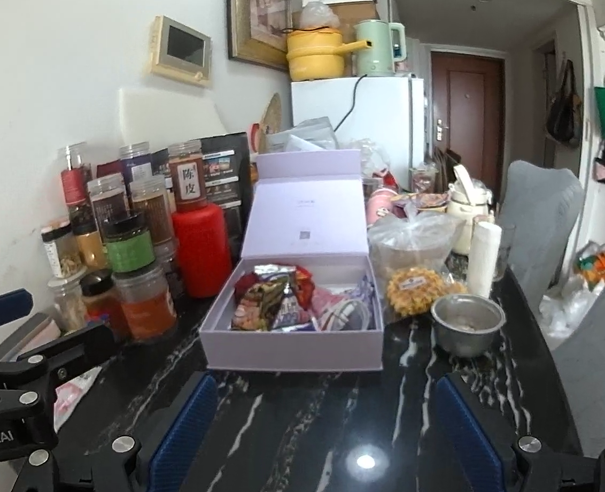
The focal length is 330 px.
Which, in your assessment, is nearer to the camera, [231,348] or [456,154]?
[231,348]

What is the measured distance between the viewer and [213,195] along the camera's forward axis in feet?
2.05

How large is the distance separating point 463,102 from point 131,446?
4214 mm

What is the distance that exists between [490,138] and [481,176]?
50.9cm

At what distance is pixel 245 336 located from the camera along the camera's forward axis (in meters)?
0.37

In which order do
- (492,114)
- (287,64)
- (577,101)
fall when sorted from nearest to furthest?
(287,64) < (577,101) < (492,114)

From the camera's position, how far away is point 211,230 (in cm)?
53.7

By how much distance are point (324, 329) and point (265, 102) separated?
100.8cm

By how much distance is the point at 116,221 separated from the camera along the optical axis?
0.41 metres

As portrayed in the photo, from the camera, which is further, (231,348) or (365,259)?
(365,259)

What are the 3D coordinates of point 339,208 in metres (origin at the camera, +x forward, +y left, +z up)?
(0.626, -0.070, 0.072)

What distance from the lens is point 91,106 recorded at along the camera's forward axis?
1.627 feet

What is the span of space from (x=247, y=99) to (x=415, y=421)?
1.07m

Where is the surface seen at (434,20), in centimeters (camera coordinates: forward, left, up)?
(237.5, -116.0, 215.7)

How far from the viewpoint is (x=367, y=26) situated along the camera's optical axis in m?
1.04

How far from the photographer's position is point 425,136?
3.717 ft

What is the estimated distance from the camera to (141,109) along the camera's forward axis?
622mm

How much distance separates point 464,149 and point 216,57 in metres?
3.54

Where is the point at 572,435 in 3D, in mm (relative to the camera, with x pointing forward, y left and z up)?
(219, -289, -194)

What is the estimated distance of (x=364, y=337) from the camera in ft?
1.16

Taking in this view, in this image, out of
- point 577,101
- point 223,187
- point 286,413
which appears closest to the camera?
point 286,413

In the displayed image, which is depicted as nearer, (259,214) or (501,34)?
(259,214)

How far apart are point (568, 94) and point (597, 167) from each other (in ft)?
2.06
